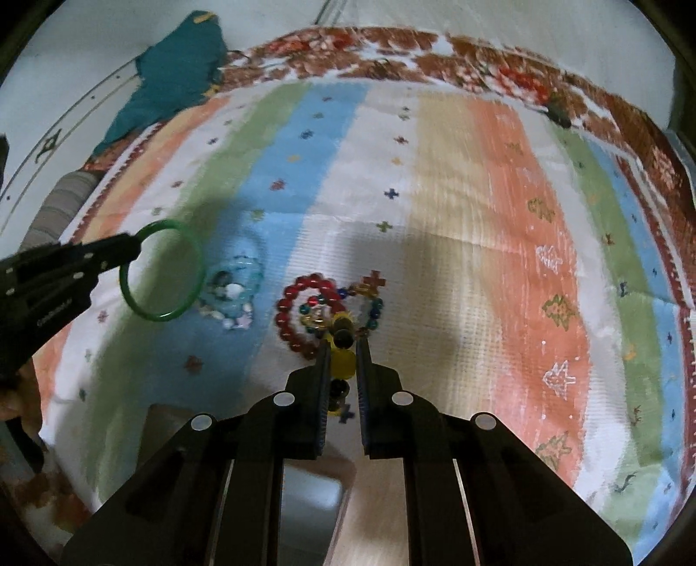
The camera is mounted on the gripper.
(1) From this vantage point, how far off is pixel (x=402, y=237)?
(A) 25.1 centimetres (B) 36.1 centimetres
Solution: (A)
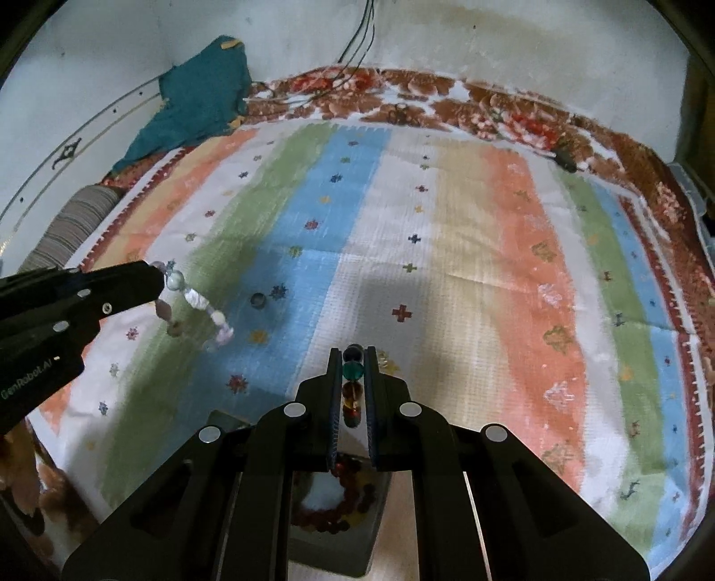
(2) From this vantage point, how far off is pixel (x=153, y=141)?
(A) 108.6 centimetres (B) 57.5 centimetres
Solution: (B)
